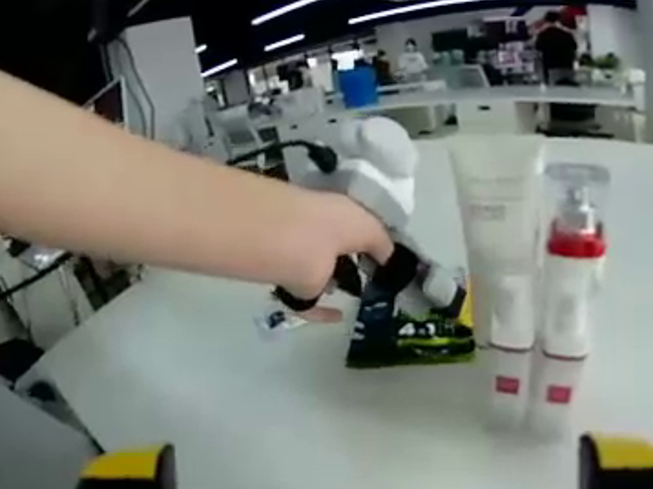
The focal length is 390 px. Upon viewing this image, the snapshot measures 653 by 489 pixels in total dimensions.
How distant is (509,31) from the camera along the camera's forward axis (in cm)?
388.3

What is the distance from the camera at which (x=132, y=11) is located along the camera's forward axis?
3.470 meters

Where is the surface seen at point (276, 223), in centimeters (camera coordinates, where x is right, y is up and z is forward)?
(-2.6, 1.1, 19.9)

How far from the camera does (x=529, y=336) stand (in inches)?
7.11

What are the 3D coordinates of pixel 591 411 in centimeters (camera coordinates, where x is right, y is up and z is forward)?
(18.7, -11.8, 20.5)

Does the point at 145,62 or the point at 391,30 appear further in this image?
the point at 391,30

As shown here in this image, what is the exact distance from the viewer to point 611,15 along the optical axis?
135.05 inches

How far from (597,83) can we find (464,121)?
193.9 centimetres

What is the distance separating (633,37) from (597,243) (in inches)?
230.17

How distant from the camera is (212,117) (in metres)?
3.817

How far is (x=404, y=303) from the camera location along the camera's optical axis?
28.7cm

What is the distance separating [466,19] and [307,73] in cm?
241.7

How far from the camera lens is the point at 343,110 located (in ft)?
9.725

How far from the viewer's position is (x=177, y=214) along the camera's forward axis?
0.168 m

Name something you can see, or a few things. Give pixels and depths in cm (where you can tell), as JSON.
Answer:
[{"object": "red collar", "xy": [577, 243], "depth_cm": 18.5}, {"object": "white tube", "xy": [498, 269]}, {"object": "sachet", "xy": [407, 336], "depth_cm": 34.0}]

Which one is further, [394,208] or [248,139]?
[248,139]

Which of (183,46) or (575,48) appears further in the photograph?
(183,46)

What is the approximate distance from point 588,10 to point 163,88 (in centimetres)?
565.7
